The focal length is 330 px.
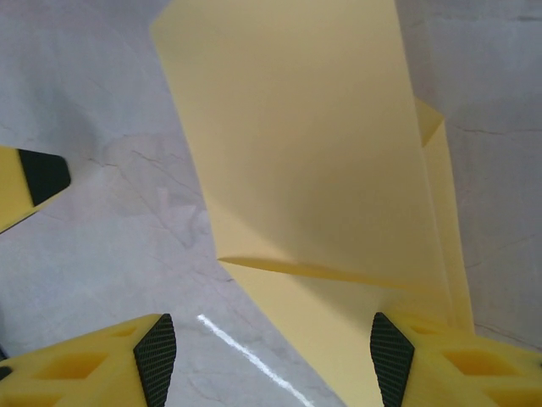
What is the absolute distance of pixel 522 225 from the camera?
0.282 feet

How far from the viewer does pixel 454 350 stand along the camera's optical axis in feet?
0.224

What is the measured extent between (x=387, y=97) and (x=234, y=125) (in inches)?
2.21

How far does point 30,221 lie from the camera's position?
0.787 feet

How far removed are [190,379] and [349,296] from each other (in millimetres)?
110

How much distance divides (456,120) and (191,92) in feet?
0.323

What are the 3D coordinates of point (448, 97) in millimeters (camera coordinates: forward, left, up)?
(90, -50, 29)

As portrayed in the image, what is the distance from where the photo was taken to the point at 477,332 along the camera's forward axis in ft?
0.314

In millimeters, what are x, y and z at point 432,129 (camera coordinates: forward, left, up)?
(92, -46, 21)

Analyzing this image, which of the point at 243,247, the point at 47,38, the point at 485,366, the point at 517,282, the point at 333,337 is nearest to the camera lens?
the point at 485,366

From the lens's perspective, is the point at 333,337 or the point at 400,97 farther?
the point at 333,337

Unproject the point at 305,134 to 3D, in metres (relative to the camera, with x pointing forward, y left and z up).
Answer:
(0.106, -0.012, 0.022)

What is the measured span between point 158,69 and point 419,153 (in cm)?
11.6

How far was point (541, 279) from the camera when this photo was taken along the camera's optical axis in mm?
86

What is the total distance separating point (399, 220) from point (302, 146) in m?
0.037

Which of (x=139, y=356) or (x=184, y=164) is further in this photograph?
(x=184, y=164)

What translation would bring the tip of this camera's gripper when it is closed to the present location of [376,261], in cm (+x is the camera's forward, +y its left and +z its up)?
(0.5, -3.1, 1.8)

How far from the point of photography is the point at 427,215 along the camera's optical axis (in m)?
0.090

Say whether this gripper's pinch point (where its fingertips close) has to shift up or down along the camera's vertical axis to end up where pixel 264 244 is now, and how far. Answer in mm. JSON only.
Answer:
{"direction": "up", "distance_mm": 20}

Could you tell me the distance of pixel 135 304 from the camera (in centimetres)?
18.5

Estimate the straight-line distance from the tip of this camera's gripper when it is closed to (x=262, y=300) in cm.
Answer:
4.2

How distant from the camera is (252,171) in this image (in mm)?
122

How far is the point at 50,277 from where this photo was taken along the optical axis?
237 millimetres

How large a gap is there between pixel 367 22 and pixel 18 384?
0.116 m

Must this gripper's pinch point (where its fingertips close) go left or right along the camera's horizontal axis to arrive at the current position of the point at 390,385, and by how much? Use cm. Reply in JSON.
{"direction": "right", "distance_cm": 2.8}

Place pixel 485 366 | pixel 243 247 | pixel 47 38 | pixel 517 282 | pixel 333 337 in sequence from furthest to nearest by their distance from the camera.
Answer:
pixel 47 38
pixel 243 247
pixel 333 337
pixel 517 282
pixel 485 366

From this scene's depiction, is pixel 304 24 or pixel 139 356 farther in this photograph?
pixel 304 24
